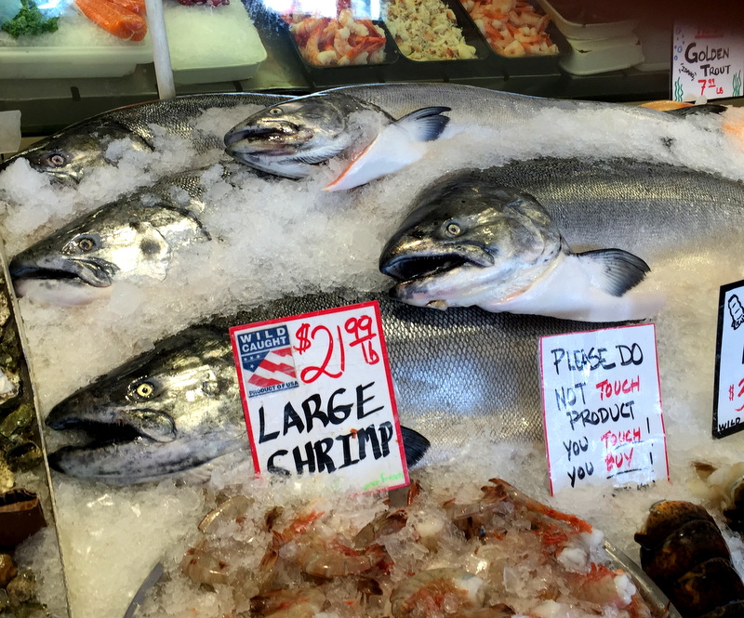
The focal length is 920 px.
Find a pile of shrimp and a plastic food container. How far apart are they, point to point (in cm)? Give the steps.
Pile of shrimp: at (338, 39), depth ≈ 146.2 cm
Plastic food container: at (602, 55), depth ≈ 158.7 cm
Gap across the image ≈ 45.2 cm
Depth gap = 158.7 - 146.2 = 12.5 cm
Distance = sqrt(gap across the image^2 + depth gap^2) = sqrt(45.2^2 + 12.5^2) = 46.9 cm
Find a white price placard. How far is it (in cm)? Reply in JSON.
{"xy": [321, 397], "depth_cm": 91.5}
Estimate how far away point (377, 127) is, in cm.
105.5
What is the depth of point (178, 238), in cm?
100.7
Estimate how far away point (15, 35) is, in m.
1.268
